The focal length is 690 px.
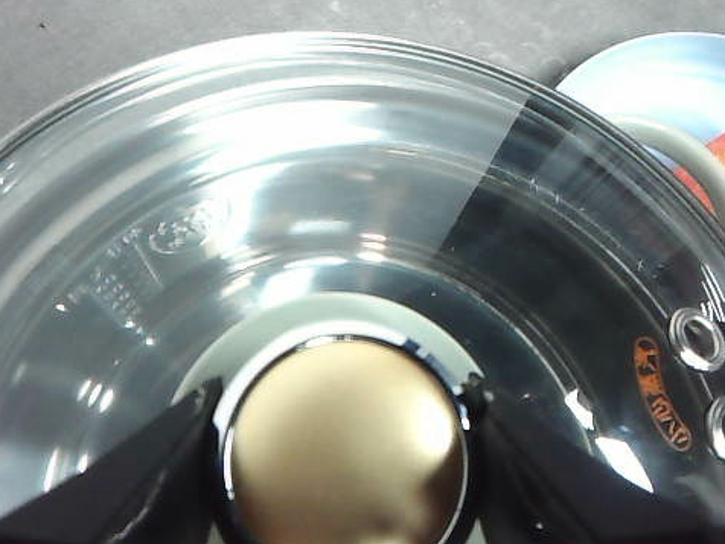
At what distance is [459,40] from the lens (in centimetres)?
37.3

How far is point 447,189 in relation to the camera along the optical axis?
0.184 m

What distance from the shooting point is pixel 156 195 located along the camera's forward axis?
0.551 ft

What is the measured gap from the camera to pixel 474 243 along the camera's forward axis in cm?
18.8

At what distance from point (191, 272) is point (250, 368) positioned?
0.251 ft

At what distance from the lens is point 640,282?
0.587 ft

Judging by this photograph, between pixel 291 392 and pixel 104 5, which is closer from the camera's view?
pixel 291 392

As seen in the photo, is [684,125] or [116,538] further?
[684,125]

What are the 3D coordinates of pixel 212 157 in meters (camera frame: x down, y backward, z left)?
(-0.028, -0.170, 0.037)

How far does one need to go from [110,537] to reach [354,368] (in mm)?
42

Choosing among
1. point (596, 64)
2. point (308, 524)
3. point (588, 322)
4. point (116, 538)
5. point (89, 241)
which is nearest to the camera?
point (116, 538)

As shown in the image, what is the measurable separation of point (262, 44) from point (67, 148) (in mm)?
51

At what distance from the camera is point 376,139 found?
0.582 feet

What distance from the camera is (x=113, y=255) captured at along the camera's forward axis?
168 millimetres

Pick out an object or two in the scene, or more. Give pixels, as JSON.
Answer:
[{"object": "lid", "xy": [303, 244]}]

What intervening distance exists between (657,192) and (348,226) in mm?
79

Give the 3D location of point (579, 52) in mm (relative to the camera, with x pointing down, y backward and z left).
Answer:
(-119, -376, -117)

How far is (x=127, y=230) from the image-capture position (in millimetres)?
168
